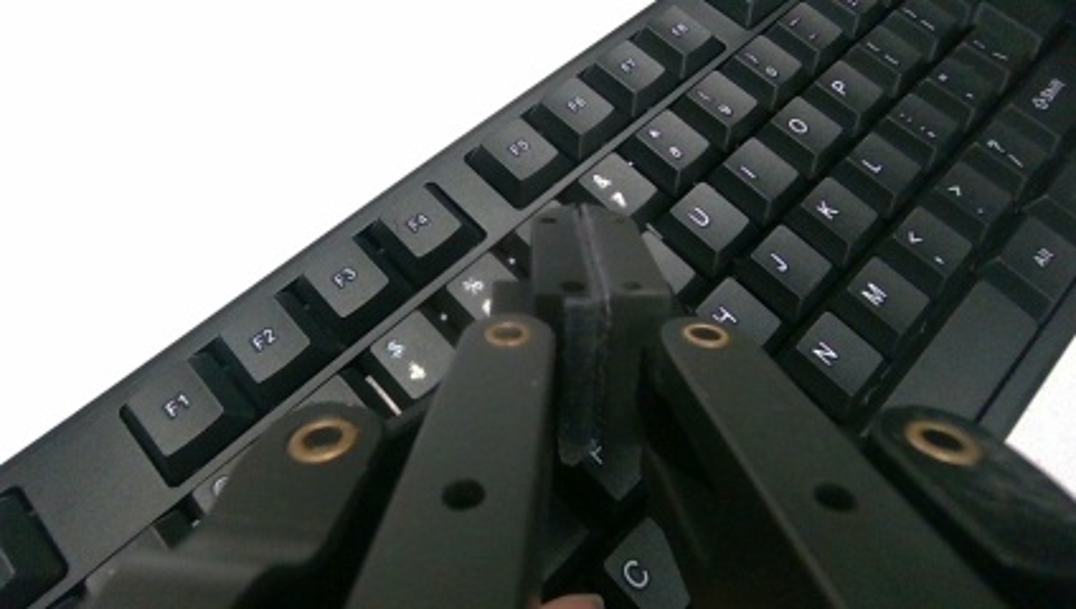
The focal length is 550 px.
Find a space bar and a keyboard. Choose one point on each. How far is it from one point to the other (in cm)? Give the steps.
Space bar: pixel (955, 376), depth ≈ 11.1 cm
Keyboard: pixel (105, 496), depth ≈ 9.5 cm
Offset across the image ≈ 16.1 cm
Depth offset = 11.1 - 9.5 = 1.6 cm
Straight-line distance = √(offset across the image² + depth offset²) = √(16.1² + 1.6²) = 16.2 cm
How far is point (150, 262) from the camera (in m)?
0.13
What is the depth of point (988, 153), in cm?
13.2
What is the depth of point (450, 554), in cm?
4.6
